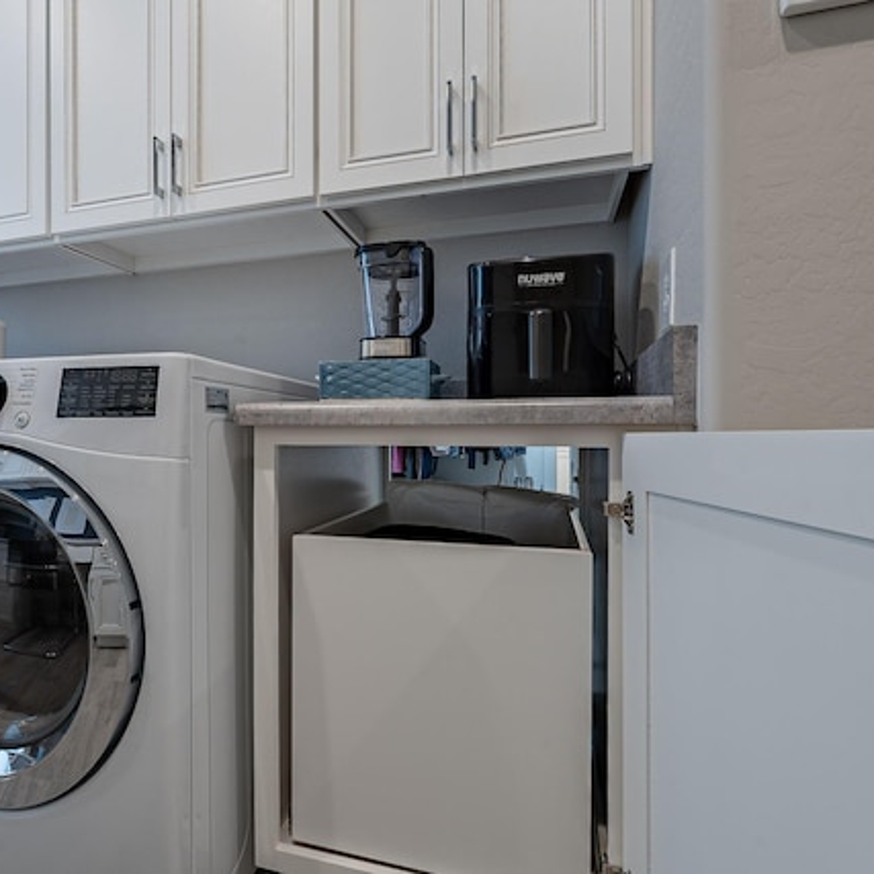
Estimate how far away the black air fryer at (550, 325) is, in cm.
102.6
